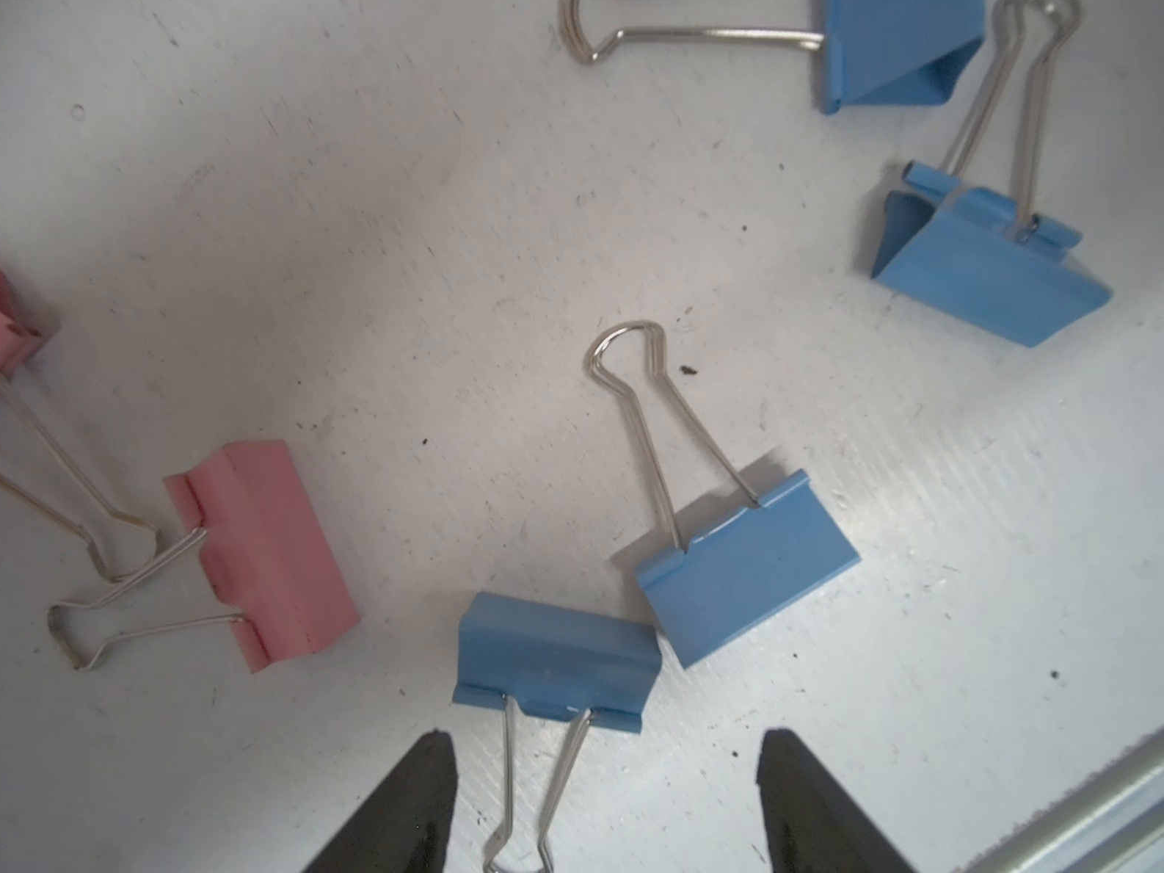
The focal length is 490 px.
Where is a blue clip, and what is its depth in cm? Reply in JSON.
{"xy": [558, 661], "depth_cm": 12.4}
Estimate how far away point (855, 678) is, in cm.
14.0
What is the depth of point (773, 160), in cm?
12.8
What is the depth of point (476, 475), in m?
0.133
